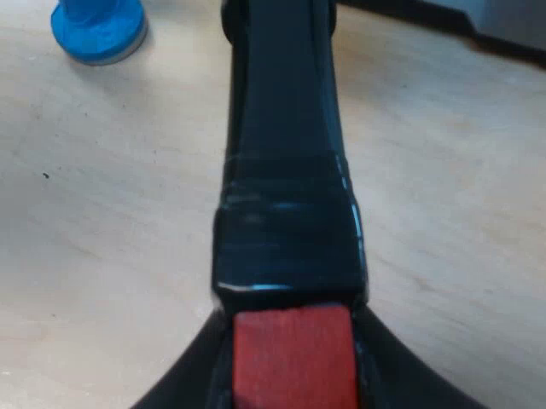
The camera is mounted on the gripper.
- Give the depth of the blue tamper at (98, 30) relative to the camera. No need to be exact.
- Relative to the camera, the blue tamper at (98, 30) sits at a depth of 28 centimetres.
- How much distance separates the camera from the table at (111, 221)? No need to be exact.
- The range from the camera to the table at (111, 221) is 26 centimetres.
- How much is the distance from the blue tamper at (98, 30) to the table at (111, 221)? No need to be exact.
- The direct distance between the blue tamper at (98, 30) and the table at (111, 221) works out to 10 centimetres.
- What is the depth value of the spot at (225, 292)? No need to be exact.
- The estimated depth of the spot at (225, 292) from the camera is 9 centimetres.
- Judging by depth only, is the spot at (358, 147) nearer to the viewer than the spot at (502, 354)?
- No
